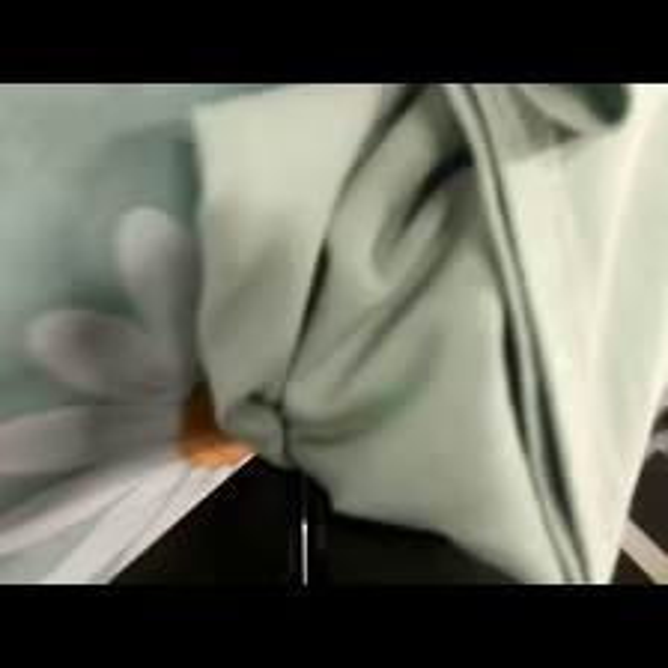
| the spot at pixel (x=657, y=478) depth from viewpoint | 23.1 inches. |
